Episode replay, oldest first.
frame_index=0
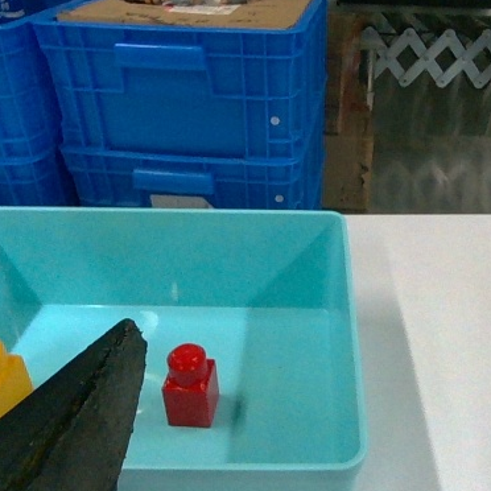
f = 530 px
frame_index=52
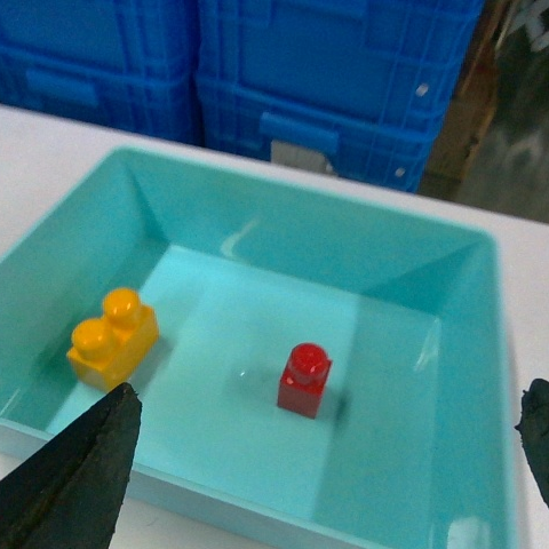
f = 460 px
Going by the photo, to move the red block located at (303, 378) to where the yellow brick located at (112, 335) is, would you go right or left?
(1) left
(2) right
1
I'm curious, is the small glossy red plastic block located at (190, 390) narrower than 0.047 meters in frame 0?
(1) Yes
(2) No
1
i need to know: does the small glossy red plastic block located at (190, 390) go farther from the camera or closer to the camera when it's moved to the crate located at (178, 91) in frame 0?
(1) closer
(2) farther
2
